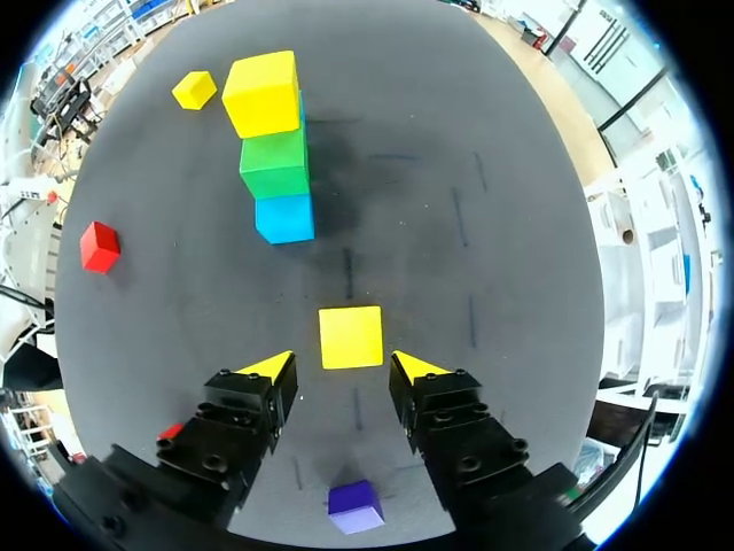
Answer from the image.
How much is the distance from the plain yellow cube seen at (350, 330) to the green cube seen at (273, 160), in centimeters? Round it. 9
Any idea how wide the plain yellow cube seen at (350, 330) is, in centimeters? Round it. 3
distance camera the green cube seen at (273, 160)
In centimeters, please. Round it. 10
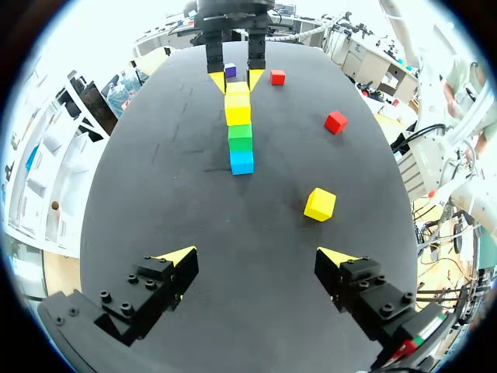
How much is the distance from the yellow cube seen at (320, 206) to the red cube seen at (335, 123), in centimeters? Round it. 17
Any idea how wide the blue cube seen at (242, 159) is, in centimeters? Round it. 3
distance camera the red cube seen at (335, 123)
In centimeters, please. Round it. 26
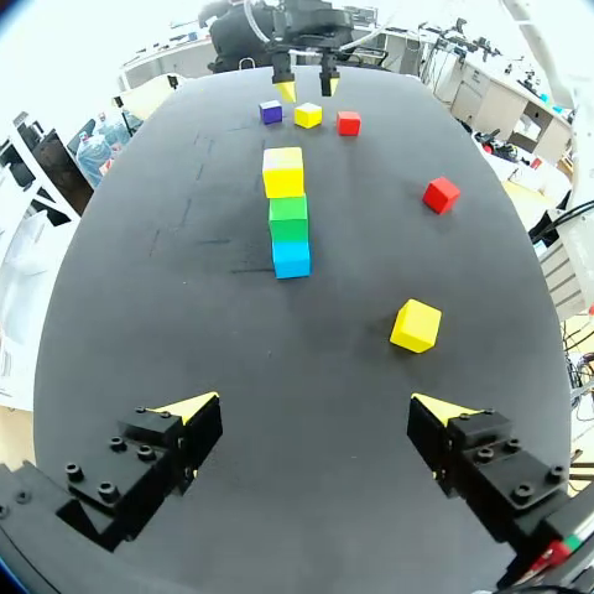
How much is the distance from the plain yellow cube seen at (284, 172) to the red cube seen at (441, 197), in centimeters? Round it. 19
distance camera the plain yellow cube seen at (284, 172)
In centimeters, please. Round it. 17
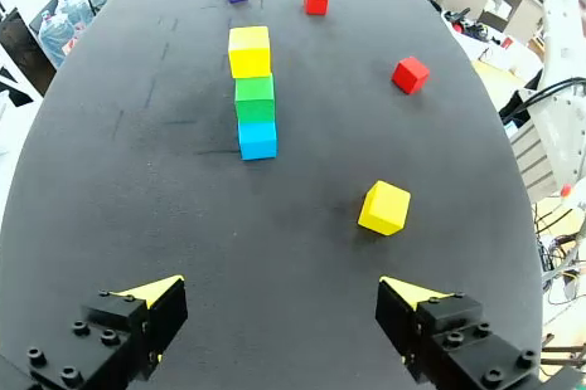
How much is the distance from the blue cube seen at (256, 135) to the yellow cube seen at (384, 210), in centimeters? Round it. 12
distance camera the blue cube seen at (256, 135)
In centimeters, please. Round it. 21
